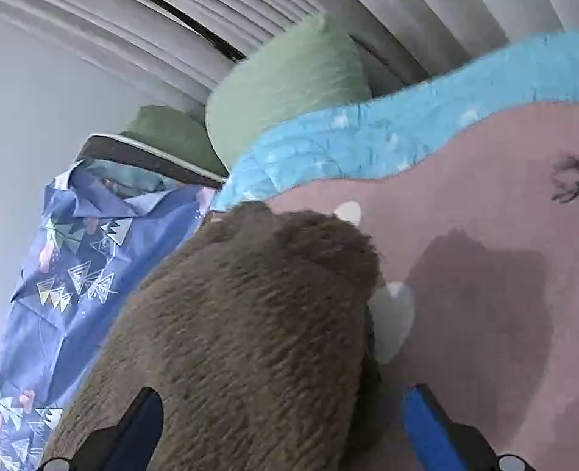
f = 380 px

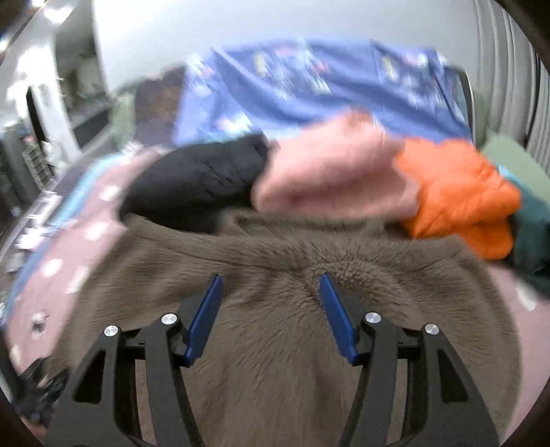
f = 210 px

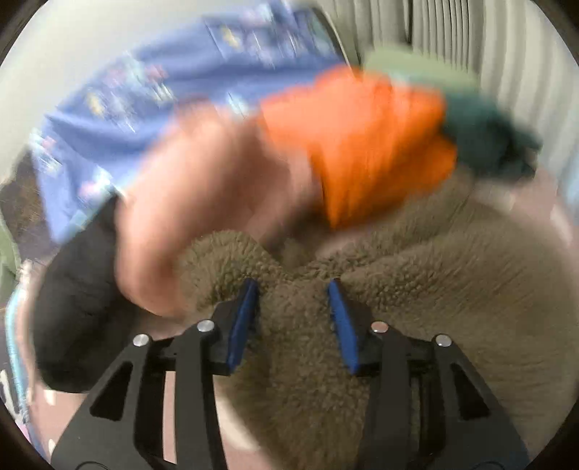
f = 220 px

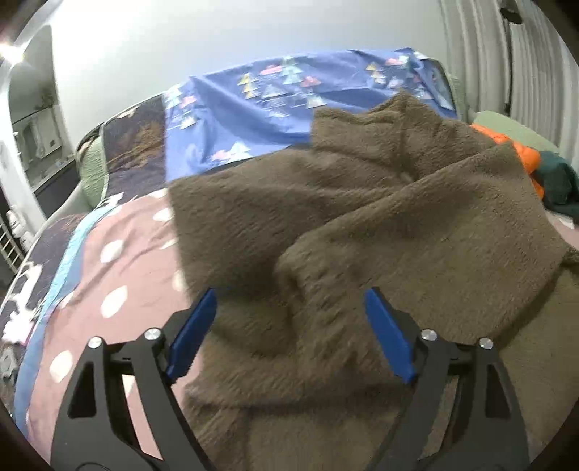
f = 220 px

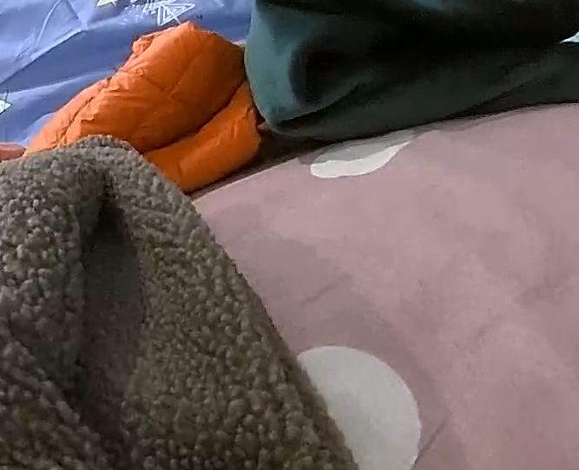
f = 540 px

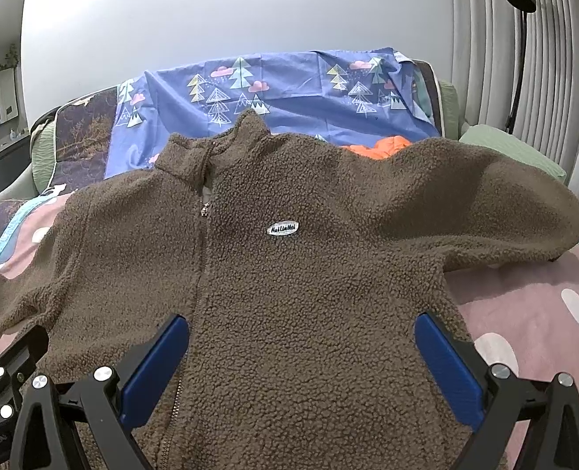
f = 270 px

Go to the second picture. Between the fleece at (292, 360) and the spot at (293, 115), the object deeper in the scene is the spot at (293, 115).
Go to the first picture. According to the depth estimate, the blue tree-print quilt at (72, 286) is 91.6 cm from the camera.
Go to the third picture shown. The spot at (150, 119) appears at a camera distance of 61.9 cm.
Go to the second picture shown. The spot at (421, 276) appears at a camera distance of 17.1 cm.
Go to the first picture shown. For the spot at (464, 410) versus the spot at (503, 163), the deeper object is the spot at (503, 163).
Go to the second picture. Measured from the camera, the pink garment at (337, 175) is 27.1 cm away.
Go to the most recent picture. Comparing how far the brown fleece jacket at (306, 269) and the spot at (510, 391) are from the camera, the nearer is the spot at (510, 391).
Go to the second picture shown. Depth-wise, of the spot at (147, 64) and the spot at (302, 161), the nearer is the spot at (302, 161).
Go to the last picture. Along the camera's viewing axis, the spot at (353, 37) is 106.5 cm out.
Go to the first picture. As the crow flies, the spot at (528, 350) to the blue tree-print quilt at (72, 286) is 104.8 cm.
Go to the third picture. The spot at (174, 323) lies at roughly 19.6 cm from the camera.
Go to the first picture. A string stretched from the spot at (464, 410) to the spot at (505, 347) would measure 4.2 cm.
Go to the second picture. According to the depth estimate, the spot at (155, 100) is 96.5 cm from the camera.
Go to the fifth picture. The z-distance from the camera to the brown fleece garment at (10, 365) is 10.5 cm.
